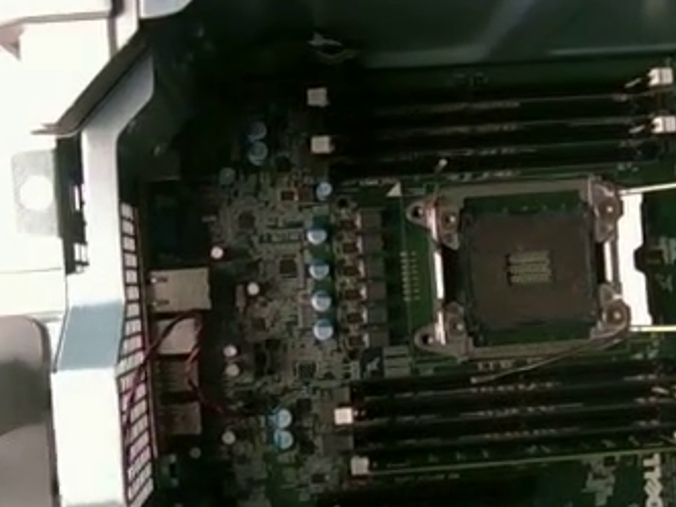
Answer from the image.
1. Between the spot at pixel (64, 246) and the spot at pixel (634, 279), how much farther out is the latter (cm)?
13.2 cm.
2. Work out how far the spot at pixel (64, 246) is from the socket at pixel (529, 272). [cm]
21.2 cm.
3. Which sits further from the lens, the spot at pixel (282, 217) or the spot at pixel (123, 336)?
The spot at pixel (282, 217).
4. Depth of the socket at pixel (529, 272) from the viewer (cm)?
35.8 cm.
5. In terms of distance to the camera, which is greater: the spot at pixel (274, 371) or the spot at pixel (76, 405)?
The spot at pixel (274, 371).
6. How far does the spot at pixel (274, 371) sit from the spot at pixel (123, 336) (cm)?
14.8 cm.
